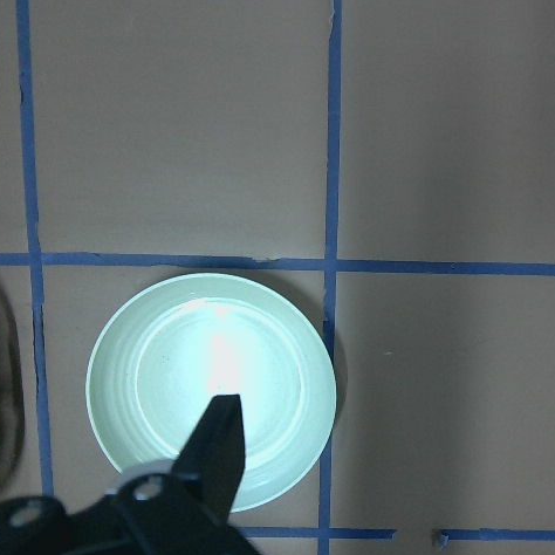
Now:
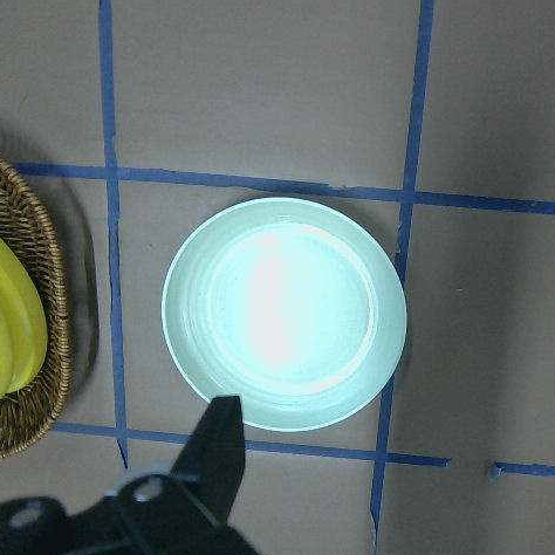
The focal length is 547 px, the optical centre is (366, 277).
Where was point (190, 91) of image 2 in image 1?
[111, 176]
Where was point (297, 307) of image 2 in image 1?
[227, 381]
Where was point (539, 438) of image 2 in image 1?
[483, 501]
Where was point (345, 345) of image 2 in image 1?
[278, 418]
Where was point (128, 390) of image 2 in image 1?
[56, 480]
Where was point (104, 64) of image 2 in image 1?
[26, 155]
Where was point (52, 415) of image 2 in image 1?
out of view
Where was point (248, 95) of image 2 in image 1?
[169, 177]
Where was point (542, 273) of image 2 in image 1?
[468, 332]
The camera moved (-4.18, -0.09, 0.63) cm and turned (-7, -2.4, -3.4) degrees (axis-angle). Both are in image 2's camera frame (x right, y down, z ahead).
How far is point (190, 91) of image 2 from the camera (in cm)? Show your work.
In image 1: (111, 176)
Lens distortion: small
Without the rotation = (111, 176) rotated by (7, 2.4, 3.4) degrees = (139, 93)
Parallax in x = 139 - 190 = -51 px
Pixels from centre = 139 - 366 = -227 px
Depth = (focal length * move right - pixels from centre * move ahead) / parallax = (547 * (-4.18) - (-227) * 0.63) / (-51) = (-2286.46 - (-143.01)) / (-51) = -2143.45 / (-51) = 42.0 cm
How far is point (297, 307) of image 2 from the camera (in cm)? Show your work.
In image 1: (227, 381)
Lens distortion: small
Without the rotation = (227, 381) rotated by (7, 2.4, 3.4) degrees = (249, 305)
Parallax in x = 249 - 297 = -48 px
Pixels from centre = 249 - 366 = -117 px
Depth = (focal length * move right - pixels from centre * move ahead) / parallax = (547 * (-4.18) - (-117) * 0.63) / (-48) = (-2286.46 - (-73.71)) / (-48) = -2212.75 / (-48) = 46.1 cm
